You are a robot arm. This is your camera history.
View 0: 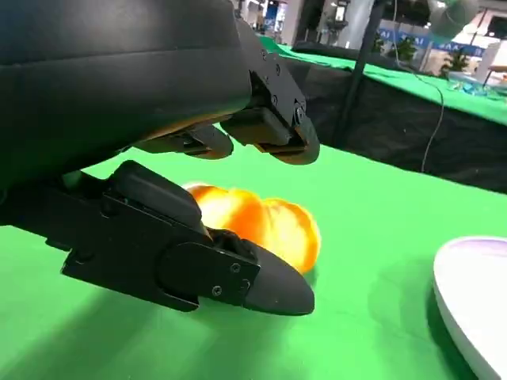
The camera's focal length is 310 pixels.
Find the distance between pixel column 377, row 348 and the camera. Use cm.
16.2
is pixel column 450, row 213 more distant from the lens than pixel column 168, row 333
Yes
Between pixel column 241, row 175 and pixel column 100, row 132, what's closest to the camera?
pixel column 100, row 132
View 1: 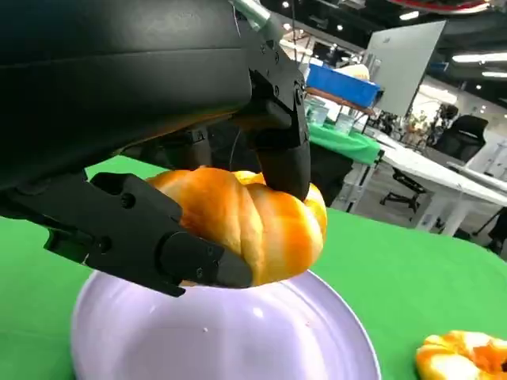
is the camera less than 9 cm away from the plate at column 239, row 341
No
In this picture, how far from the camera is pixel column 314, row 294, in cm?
27.0
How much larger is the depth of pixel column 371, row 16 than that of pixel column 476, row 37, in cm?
75.2
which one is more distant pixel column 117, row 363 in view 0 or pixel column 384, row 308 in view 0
pixel column 384, row 308 in view 0
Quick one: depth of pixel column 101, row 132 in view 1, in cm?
6.1
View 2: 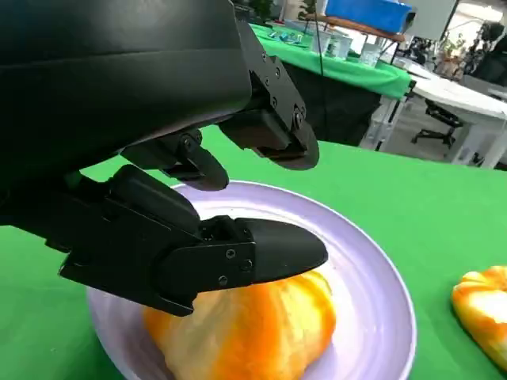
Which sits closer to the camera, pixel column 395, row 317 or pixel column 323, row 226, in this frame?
pixel column 395, row 317
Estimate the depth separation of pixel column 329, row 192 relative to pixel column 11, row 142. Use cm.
31.0
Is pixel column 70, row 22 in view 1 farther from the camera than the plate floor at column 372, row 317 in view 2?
No
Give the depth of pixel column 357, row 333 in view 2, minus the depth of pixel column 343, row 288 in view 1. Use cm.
-13.9
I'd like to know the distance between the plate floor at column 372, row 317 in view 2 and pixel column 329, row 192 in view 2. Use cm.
18.3
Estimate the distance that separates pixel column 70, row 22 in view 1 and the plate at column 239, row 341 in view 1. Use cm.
20.9
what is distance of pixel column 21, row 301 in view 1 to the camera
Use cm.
19.5
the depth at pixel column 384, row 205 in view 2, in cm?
36.2
